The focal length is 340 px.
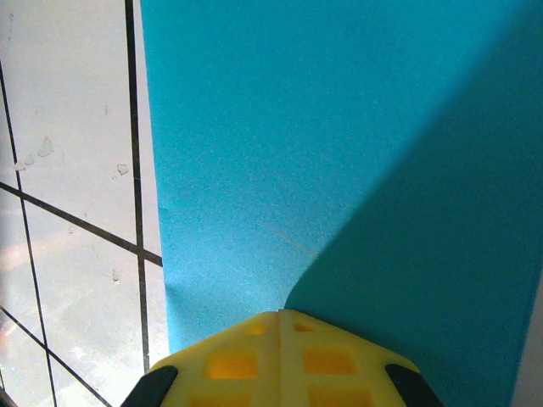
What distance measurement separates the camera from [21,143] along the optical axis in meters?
0.16

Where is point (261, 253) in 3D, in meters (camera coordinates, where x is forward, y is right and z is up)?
(0.092, -0.003, -0.013)

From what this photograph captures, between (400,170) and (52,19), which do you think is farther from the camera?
(52,19)

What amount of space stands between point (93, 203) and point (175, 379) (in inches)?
3.92

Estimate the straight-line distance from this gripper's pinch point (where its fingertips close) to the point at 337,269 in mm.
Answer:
27

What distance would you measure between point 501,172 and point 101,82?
0.12 metres

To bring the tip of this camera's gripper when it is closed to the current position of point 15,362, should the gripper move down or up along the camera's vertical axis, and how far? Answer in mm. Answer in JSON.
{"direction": "down", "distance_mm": 84}

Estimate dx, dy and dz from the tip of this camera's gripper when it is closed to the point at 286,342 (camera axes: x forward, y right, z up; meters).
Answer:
(-0.021, 0.001, 0.005)

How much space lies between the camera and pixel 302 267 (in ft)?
0.28

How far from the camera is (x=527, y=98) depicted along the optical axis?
5.4cm

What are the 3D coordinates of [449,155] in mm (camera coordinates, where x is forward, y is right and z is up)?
(62, 33, 10)

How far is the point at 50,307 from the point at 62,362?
3.7cm

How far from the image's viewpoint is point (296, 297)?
89 mm

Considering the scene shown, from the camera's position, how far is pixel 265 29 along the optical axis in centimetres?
7.7

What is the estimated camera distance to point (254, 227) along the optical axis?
92 millimetres

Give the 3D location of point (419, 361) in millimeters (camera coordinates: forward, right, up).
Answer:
(74, 33, -34)

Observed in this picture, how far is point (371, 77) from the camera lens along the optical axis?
2.61 inches

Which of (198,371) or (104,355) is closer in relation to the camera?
(198,371)

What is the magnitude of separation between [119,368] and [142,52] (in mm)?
140

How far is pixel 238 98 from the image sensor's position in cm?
8.5

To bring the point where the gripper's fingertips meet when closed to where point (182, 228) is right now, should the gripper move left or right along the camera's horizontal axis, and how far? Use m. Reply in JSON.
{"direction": "left", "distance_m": 0.031}

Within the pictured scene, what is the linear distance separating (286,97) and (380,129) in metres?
0.02

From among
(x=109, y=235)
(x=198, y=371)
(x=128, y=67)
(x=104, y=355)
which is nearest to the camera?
(x=198, y=371)

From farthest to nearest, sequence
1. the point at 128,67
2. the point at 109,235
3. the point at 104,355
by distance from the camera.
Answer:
the point at 104,355, the point at 109,235, the point at 128,67

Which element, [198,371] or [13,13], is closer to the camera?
[198,371]

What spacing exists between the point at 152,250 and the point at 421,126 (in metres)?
0.10

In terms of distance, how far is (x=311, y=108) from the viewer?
0.07 metres
